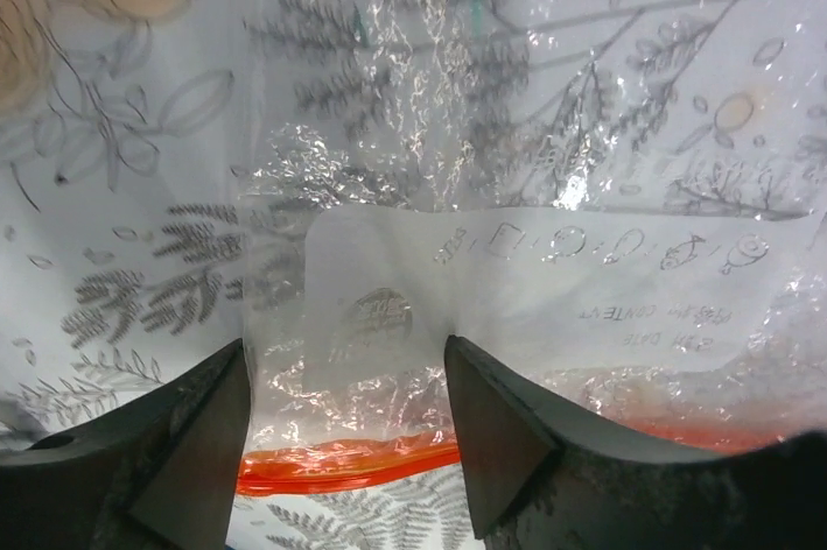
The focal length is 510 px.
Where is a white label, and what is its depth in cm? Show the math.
Position in the image: (553, 280)
Opposite edges: (306, 297), (772, 297)
Size in pixels = 772 − 306 = 466 px
Real size ≈ 14.1 cm
Depth = focal length × real size / size in pixels = 510 × 14.1 / 466 = 15.4 cm
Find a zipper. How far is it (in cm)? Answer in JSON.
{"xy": [343, 462], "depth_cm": 17.1}
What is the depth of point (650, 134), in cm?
12.2
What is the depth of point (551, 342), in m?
0.156
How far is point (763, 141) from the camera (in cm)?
12.5
